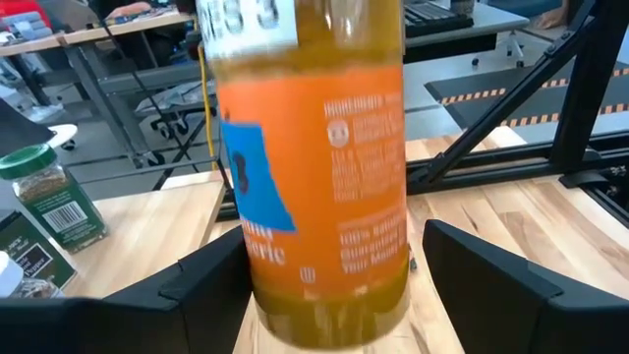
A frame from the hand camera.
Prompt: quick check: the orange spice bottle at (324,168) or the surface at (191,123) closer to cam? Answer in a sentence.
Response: Between the orange spice bottle at (324,168) and the surface at (191,123), the one closer to the camera is the orange spice bottle at (324,168).

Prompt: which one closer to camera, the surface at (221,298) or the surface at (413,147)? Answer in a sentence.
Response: Of the surface at (221,298) and the surface at (413,147), nearest the camera position is the surface at (221,298).

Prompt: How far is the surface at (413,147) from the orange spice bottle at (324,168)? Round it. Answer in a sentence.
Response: From the surface at (413,147) to the orange spice bottle at (324,168) it is 63 cm.

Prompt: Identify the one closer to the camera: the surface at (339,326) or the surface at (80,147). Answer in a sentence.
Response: Of the surface at (339,326) and the surface at (80,147), the camera is closer to the surface at (339,326).

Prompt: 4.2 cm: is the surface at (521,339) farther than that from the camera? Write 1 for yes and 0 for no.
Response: 1

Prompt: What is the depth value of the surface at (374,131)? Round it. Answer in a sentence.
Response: Seen from the camera, the surface at (374,131) lies at a depth of 7 cm.

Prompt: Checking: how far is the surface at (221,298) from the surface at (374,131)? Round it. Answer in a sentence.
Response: The segment joining the surface at (221,298) and the surface at (374,131) has a length of 5 cm.

